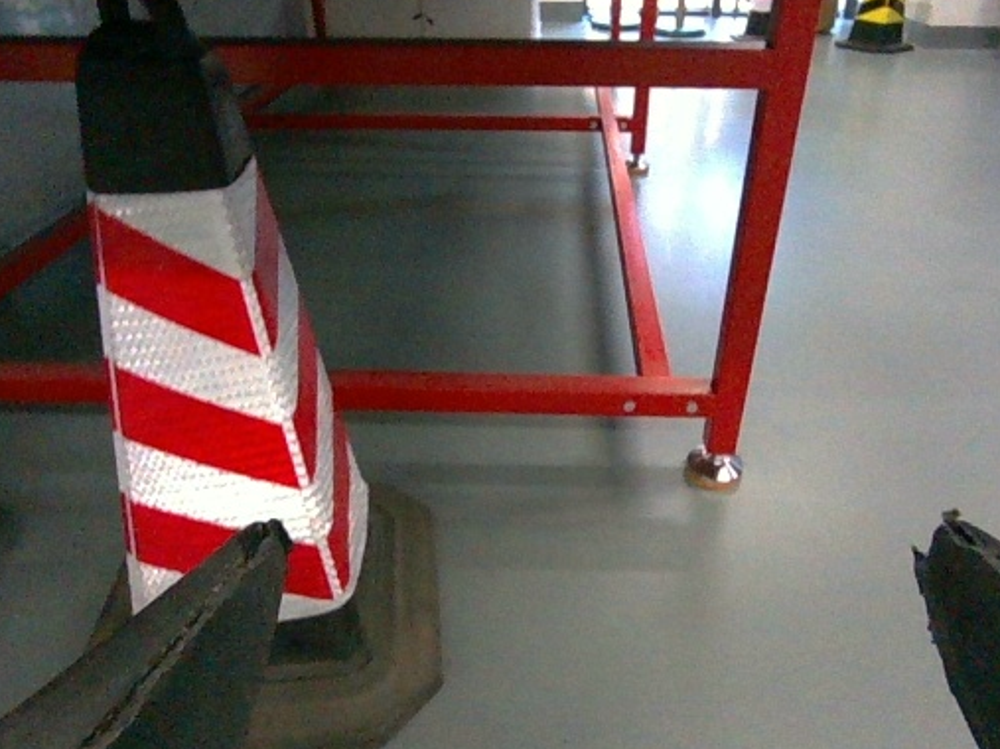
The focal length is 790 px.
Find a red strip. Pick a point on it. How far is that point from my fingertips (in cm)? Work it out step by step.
Where the fingertips would meet: pixel (598, 544), depth ~ 10.1 cm
Red strip: pixel (144, 271), depth ~ 61.0 cm
Ahead = object depth - fingertip depth = 61.0 - 10.1 = 50.9 cm
Right of the fingertips ~ -30.6 cm
Down from the fingertips ~ -9.7 cm
Straight-line distance = sqrt(ahead**2 + right**2 + down**2) = sqrt(50.9**2 + (-30.6)**2 + (-9.7)**2) = 60.2 cm
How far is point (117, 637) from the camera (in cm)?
7.9
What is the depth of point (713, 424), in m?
1.052
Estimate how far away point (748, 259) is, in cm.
91.3
